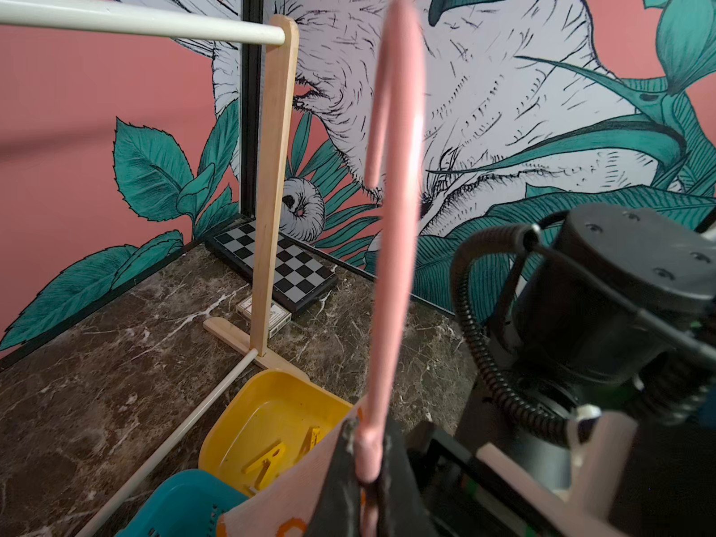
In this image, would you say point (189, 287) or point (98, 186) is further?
point (189, 287)

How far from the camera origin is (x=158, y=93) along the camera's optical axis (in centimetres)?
53.0

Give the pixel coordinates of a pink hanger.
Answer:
[393, 232]

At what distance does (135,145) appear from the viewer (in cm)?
53.1

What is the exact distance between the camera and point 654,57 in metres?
0.443

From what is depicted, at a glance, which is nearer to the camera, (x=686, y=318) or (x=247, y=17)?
(x=686, y=318)

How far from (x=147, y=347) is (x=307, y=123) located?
1.802 ft

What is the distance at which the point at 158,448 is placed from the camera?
391mm

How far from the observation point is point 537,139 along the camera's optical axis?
1.794ft

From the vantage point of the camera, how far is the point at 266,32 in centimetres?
24.4

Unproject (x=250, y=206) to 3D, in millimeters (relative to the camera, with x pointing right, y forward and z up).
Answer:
(-314, 882, 172)

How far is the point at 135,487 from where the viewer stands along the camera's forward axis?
1.189 feet

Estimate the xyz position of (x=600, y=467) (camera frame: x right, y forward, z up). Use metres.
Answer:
(0.058, 0.072, -0.044)

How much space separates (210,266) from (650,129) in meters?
0.856

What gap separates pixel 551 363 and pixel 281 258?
2.026 feet

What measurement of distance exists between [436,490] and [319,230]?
30.25 inches

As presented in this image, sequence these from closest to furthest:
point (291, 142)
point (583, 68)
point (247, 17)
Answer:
point (583, 68) < point (247, 17) < point (291, 142)

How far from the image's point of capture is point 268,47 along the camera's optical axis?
26.9cm
